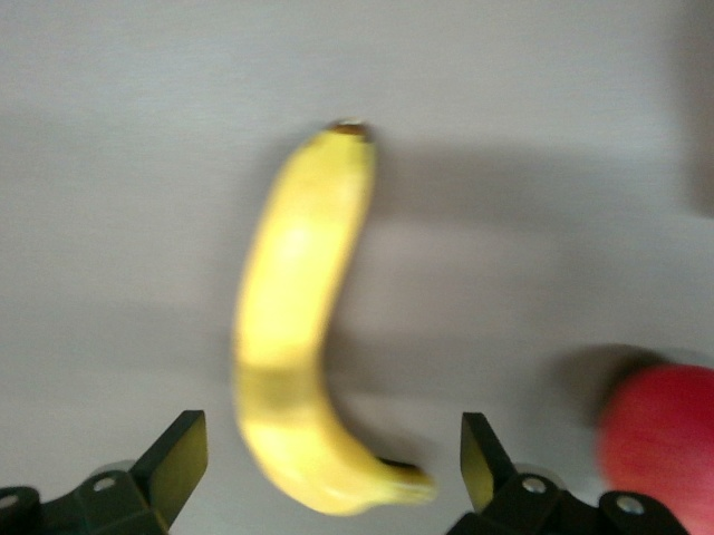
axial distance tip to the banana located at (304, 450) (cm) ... 2.6
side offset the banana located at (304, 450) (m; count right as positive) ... -0.015
